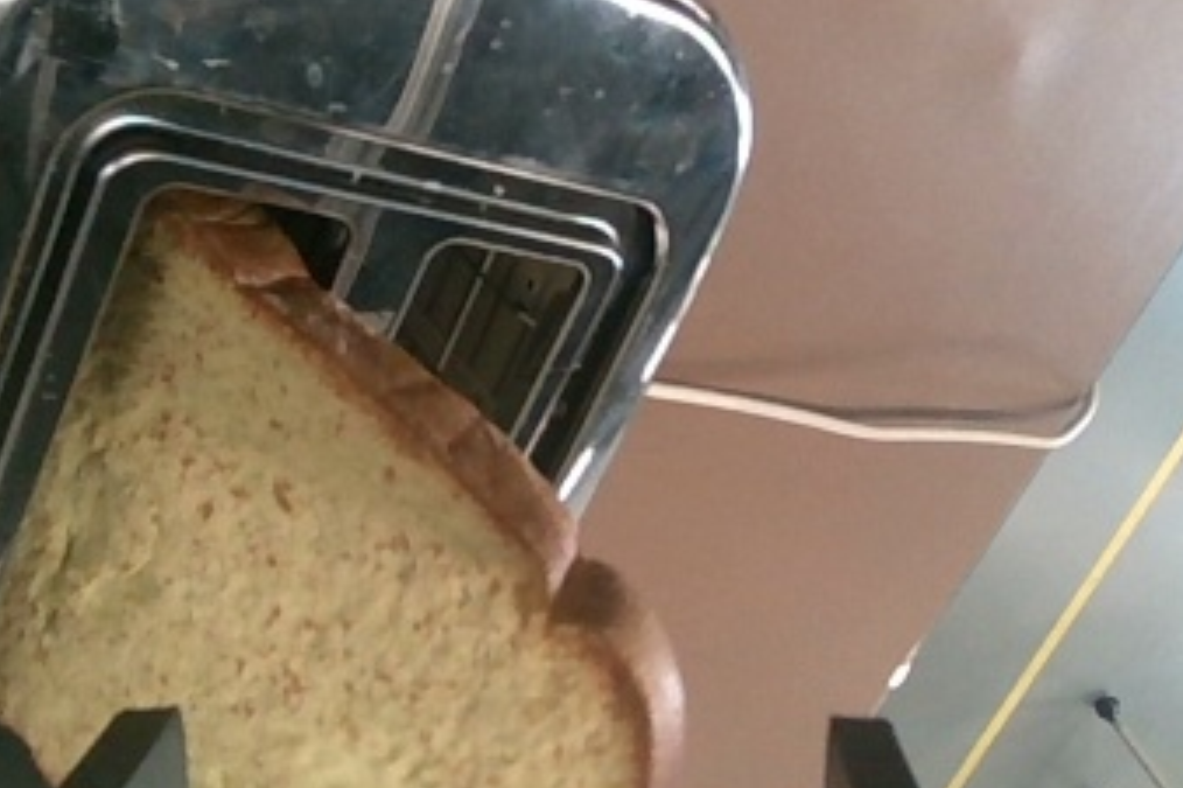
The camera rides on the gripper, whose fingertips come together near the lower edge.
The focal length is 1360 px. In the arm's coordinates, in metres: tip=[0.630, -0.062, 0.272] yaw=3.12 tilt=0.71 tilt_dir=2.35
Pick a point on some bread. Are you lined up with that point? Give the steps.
Bread: pixel (341, 705)
Where the gripper would land, going straight down: (8, 18)
Gap right in the image ≈ -0.017 m, after correcting for the viewing angle (in raw pixels, the point is right of the landing spot)
Gap up in the image ≈ 0.012 m, after correcting for the viewing angle (in raw pixels, the point is below the landing spot)
Image right, in the arm's axes = (cos(yaw), sin(yaw)) = (cos(3.12), sin(3.12)) = (-1.000, 0.022)
Image up, in the arm's axes = (-sin(yaw), cos(yaw)) = (-0.022, -1.000)
Move = gap right * image right + gap up * image up = -0.017 * (-1.000, 0.022) + 0.012 * (-0.022, -1.000) = (0.017, -0.012) m
Goal = tip + move = (0.630, -0.062) + (0.017, -0.012) = (0.647, -0.074) m
Distance to move = sqrt(0.017^2 + (-0.012)^2) = 0.021 m
Lined up (within 0.02 m)? 0.021 >= 0.02, so no
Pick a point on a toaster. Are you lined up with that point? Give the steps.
Toaster: pixel (355, 96)
Where the gripper would land, going straight down: (8, 18)
Gap right in the image ≈ 0.024 m
Gap up in the image ≈ 0.047 m, after correcting for the viewing angle (in raw pixels, the point is below the landing spot)
Image right, in the arm's axes = (cos(yaw), sin(yaw)) = (cos(3.12), sin(3.12)) = (-1.000, 0.022)
Image up, in the arm's axes = (-sin(yaw), cos(yaw)) = (-0.022, -1.000)
Move = gap right * image right + gap up * image up = 0.024 * (-1.000, 0.022) + 0.047 * (-0.022, -1.000) = (-0.025, -0.046) m
Goal = tip + move = (0.630, -0.062) + (-0.025, -0.046) = (0.605, -0.108) m
Distance to move = sqrt((-0.025)^2 + (-0.046)^2) = 0.052 m
Lined up (within 0.02 m)? 0.052 >= 0.02, so no
